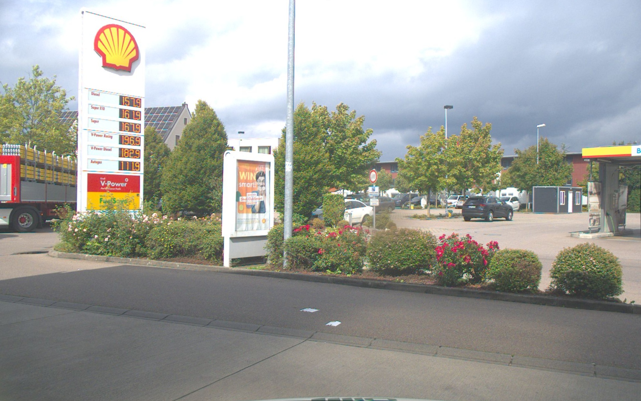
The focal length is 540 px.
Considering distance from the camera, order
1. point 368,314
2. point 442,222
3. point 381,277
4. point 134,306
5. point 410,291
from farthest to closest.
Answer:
point 442,222, point 381,277, point 410,291, point 134,306, point 368,314

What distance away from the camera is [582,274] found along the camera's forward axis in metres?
8.31

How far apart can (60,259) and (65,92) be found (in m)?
52.4

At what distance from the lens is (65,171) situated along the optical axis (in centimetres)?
2928

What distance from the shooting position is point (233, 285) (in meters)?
10.00

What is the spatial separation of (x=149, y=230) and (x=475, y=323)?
10111 mm

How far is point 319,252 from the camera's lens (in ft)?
38.5

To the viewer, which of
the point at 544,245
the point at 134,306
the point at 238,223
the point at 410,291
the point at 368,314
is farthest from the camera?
the point at 544,245

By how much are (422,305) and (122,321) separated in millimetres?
4264

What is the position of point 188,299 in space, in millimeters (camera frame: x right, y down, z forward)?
(-2193, 1549, 8590)

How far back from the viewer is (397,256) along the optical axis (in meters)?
10.2

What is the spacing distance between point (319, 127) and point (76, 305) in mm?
20582

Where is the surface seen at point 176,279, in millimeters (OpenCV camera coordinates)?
(-3017, 1576, 10866)

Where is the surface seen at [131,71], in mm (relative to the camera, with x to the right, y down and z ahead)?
(-6362, -3919, 17633)

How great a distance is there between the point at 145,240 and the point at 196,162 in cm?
1799

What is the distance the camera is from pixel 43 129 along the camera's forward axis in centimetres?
6139

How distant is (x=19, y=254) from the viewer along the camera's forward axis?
1616cm

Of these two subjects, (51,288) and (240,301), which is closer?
(240,301)

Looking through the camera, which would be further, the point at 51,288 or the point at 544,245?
the point at 544,245

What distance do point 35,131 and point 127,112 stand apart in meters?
48.3

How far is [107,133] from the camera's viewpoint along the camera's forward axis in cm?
1709

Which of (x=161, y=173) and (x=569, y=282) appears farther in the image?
(x=161, y=173)

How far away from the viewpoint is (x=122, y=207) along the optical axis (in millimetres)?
14438
